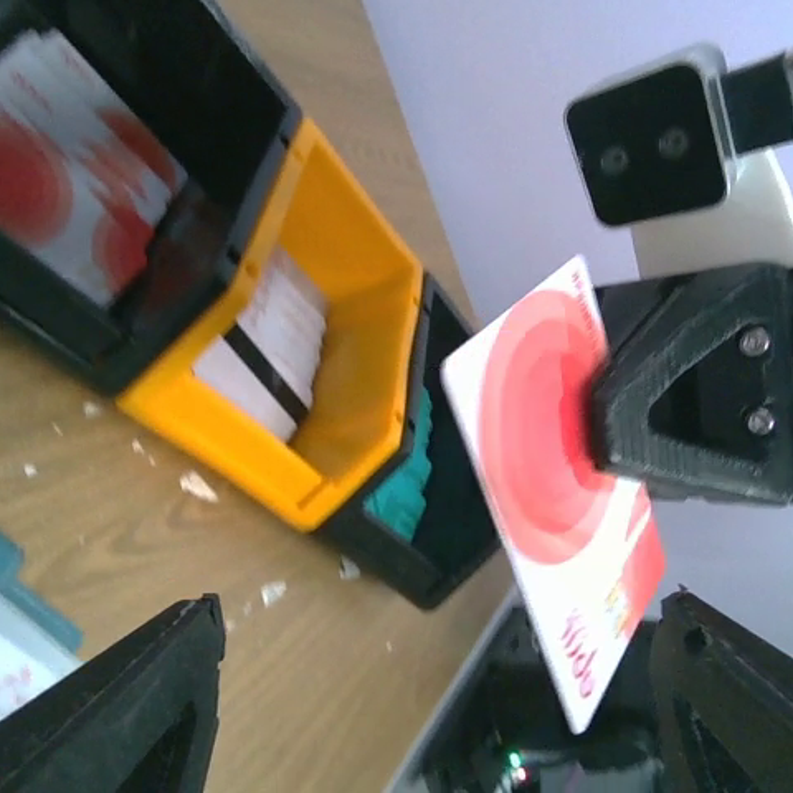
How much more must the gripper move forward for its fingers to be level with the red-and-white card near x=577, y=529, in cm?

That'd be 3.6cm.

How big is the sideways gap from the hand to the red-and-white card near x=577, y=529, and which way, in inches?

About 1.1in right.

